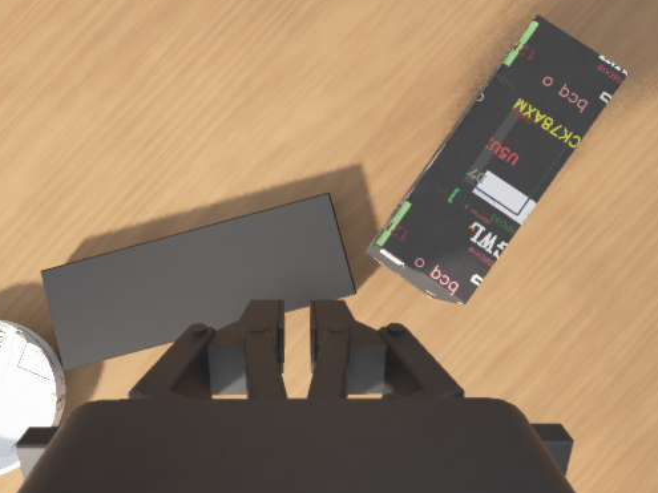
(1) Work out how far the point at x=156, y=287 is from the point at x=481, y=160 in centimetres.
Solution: 14.3
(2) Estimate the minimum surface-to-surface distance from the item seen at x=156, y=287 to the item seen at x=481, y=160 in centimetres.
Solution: 0.9
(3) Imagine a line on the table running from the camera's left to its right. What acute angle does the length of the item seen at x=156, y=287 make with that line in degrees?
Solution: 15
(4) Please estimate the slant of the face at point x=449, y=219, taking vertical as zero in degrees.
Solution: 90
